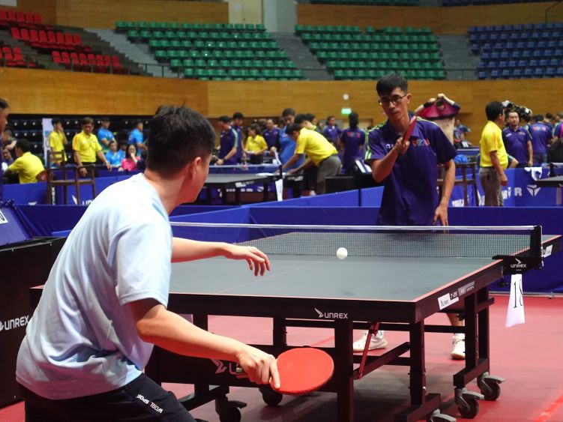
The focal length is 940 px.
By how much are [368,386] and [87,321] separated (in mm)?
3346

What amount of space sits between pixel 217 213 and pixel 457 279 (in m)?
4.59

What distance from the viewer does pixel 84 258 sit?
2182mm

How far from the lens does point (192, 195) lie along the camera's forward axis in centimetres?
233

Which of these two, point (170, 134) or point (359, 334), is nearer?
point (170, 134)

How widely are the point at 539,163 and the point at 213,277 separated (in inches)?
538

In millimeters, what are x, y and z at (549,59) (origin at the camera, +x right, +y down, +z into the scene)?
(8277, -4671, 28825)

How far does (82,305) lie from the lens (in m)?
2.20

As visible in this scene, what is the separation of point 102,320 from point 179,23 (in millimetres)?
26902

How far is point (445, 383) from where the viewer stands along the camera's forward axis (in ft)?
17.4

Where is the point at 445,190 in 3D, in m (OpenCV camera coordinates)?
(1.00, -0.13, 5.68)

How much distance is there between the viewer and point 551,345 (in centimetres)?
622

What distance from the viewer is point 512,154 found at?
14.3m

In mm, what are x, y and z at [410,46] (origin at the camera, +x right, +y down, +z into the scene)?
(4181, -5348, 30400)

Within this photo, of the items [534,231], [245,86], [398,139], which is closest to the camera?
[534,231]

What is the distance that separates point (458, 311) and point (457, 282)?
111 centimetres

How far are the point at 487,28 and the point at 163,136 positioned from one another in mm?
29767

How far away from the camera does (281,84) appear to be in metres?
26.8

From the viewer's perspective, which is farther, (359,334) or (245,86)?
(245,86)

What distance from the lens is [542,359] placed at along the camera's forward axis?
583 centimetres

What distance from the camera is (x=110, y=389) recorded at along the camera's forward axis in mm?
2260

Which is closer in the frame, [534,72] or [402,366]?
[402,366]

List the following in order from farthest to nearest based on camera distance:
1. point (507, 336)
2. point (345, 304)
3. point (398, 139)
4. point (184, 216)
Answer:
1. point (184, 216)
2. point (507, 336)
3. point (398, 139)
4. point (345, 304)
